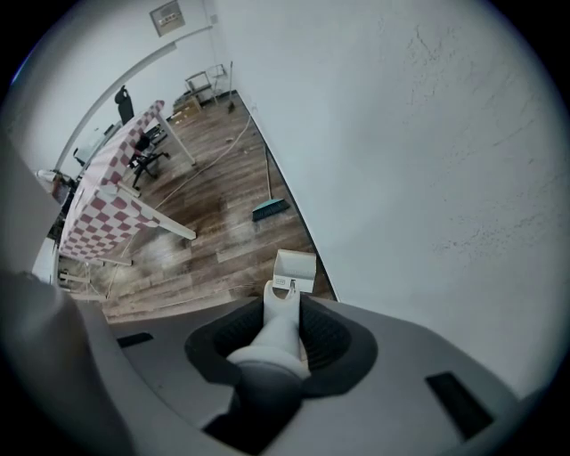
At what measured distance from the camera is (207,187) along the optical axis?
1090mm

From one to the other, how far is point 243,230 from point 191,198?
2.079ft

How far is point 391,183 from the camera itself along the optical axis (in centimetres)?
18.8

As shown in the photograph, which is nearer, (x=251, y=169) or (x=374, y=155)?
(x=374, y=155)

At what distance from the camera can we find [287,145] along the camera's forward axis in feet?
2.07

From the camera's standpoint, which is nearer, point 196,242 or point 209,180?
point 196,242

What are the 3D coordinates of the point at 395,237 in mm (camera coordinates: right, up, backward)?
(218, -12, -219)

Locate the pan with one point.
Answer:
(295, 270)

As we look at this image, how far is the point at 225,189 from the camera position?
1064mm

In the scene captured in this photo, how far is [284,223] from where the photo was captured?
3.051 feet

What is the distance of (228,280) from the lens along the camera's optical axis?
83.2 cm

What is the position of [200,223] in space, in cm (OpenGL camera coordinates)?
(-66.5, 5.7, -97.5)

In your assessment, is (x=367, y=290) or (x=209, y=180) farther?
(x=209, y=180)

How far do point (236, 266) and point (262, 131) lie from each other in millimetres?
1200

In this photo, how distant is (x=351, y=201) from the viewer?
329 millimetres

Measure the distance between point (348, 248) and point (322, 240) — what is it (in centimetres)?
22.4

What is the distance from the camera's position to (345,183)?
0.32m

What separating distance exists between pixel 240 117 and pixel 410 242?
2.20 m
